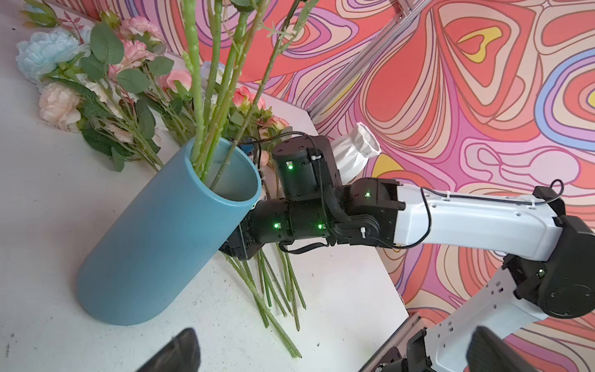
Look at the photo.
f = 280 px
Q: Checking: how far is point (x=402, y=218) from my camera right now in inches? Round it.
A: Approximately 13 in
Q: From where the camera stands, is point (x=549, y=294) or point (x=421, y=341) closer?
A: Point (x=549, y=294)
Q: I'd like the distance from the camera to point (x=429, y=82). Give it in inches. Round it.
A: Approximately 31 in
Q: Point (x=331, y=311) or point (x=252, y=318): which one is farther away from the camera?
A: Point (x=331, y=311)
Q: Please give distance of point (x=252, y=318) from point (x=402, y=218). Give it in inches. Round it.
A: Approximately 10 in
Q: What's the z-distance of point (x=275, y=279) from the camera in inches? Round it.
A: Approximately 19 in
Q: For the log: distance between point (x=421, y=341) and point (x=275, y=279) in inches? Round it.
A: Approximately 11 in
